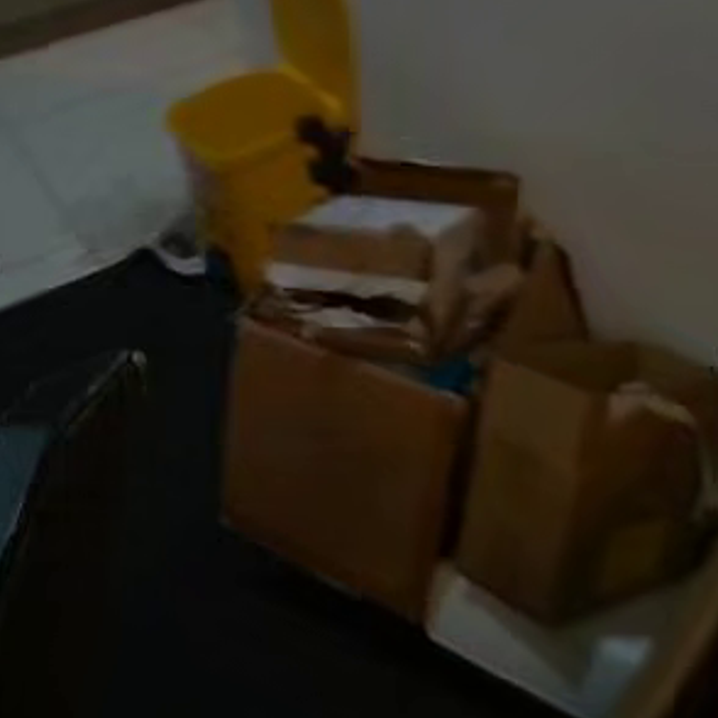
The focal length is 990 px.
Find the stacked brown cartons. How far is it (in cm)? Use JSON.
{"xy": [387, 394], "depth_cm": 83.4}
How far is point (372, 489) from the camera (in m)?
0.856
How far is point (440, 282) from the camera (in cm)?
87.1
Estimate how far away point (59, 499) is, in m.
0.082
